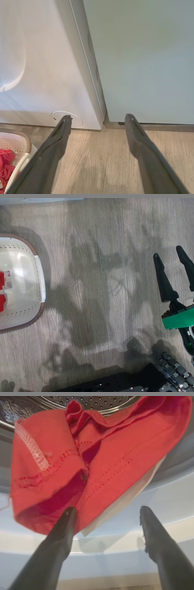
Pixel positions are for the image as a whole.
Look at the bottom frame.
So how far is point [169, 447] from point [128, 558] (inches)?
6.1 in.
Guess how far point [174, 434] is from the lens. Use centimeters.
9.9 cm.
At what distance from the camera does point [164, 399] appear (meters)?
0.105 m.
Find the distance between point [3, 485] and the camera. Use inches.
5.6 in.
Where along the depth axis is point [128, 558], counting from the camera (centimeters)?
20.6 cm.
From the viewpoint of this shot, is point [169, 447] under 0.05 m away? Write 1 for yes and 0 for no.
0
